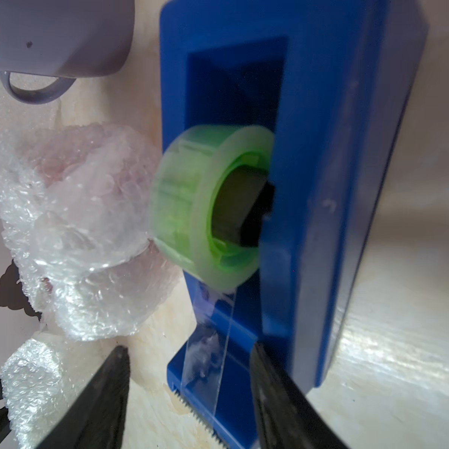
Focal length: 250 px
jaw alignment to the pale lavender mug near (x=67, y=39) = left 79 millimetres, up 110 millimetres
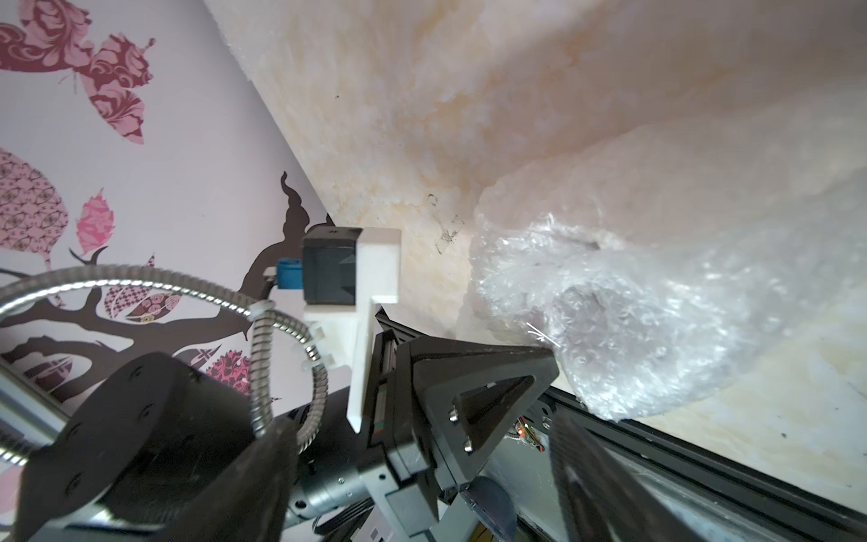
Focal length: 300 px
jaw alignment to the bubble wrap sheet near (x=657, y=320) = right 82 millimetres, up 22 millimetres
